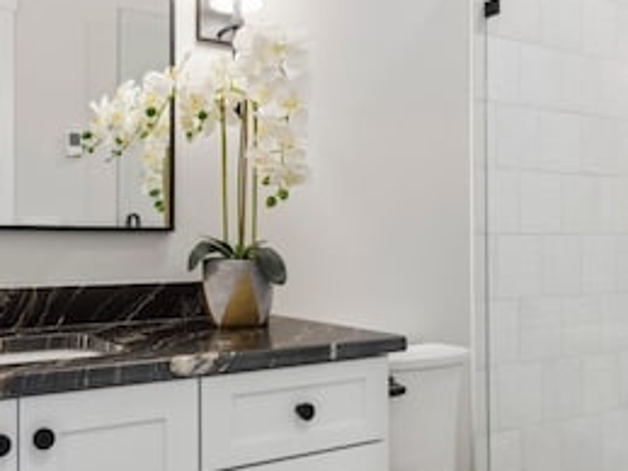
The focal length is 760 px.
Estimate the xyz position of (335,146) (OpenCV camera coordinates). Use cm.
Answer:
(6, -26, 221)

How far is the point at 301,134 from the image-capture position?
216 cm

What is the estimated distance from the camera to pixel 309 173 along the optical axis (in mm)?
2129

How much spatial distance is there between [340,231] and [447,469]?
0.73 m

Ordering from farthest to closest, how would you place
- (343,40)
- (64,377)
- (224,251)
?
(343,40) → (224,251) → (64,377)

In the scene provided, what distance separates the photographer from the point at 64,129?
1747mm

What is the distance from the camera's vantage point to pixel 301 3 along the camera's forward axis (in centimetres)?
214

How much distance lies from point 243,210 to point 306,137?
0.42 m

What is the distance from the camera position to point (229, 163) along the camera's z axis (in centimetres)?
201

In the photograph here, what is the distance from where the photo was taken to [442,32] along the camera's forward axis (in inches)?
96.2

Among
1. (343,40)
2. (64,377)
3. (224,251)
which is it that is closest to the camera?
(64,377)

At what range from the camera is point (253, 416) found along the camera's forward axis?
4.54 feet

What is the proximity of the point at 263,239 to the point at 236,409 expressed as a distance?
79 centimetres

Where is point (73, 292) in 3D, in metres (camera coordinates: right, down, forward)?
(-0.56, 0.13, 1.73)

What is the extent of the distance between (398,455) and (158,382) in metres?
0.97

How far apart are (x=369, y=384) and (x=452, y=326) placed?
37.1 inches

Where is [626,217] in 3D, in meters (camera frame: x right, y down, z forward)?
(0.96, -0.05, 2.41)

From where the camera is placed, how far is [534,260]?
2518 mm

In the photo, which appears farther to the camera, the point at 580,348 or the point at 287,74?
the point at 580,348

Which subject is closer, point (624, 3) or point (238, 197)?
point (238, 197)

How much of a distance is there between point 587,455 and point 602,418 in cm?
12

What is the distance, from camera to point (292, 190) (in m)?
2.12
